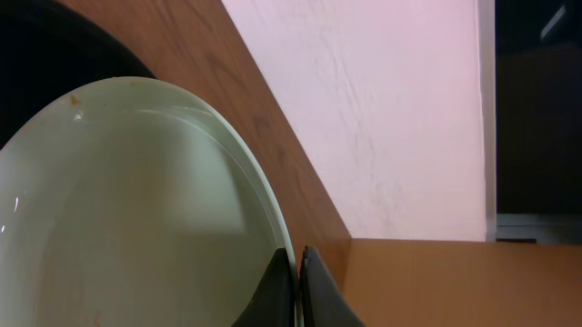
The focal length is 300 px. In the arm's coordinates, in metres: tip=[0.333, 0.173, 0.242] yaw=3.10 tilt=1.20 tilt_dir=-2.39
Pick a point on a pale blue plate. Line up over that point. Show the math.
Pale blue plate: at (136, 210)
Spot straight below the gripper: (119, 263)
Error right in the image ≈ 0.000 m
Error up in the image ≈ 0.025 m
Image right, in the arm's axes = (cos(yaw), sin(yaw)) = (cos(3.10), sin(3.10)) = (-0.999, 0.042)
Image up, in the arm's axes = (-sin(yaw), cos(yaw)) = (-0.042, -0.999)
Move = error right * image right + error up * image up = 0.000 * (-0.999, 0.042) + 0.025 * (-0.042, -0.999) = (-0.001, -0.025) m
Target = tip + move = (0.333, 0.173) + (-0.001, -0.025) = (0.332, 0.148) m
Length of the move = sqrt((-0.001)^2 + (-0.025)^2) = 0.025 m
Lined up before the move (within 0.02 m)? 0.025 >= 0.02, so no
